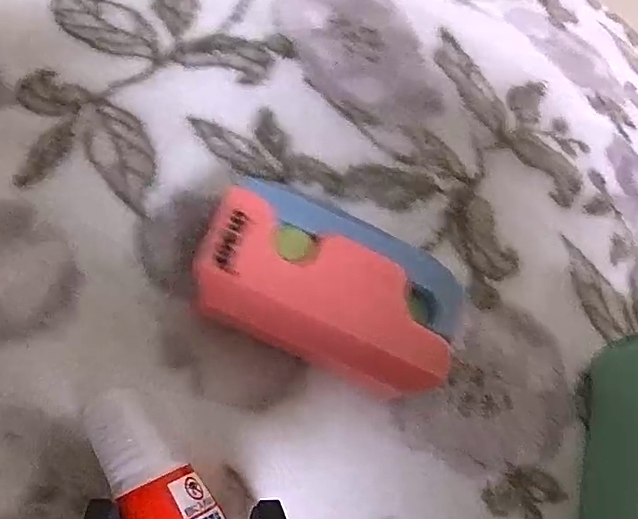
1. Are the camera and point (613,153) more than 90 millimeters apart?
yes
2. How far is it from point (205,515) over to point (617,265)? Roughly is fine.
I'd say 188 millimeters.
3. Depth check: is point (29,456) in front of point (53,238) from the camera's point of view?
yes
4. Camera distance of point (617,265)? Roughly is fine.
Its depth is about 206 millimeters.
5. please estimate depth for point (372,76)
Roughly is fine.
Depth: 200 millimeters.
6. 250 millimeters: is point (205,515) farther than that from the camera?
no
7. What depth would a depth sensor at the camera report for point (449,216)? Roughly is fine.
It's roughly 184 millimeters from the lens.
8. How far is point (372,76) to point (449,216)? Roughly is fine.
The distance is about 60 millimeters.
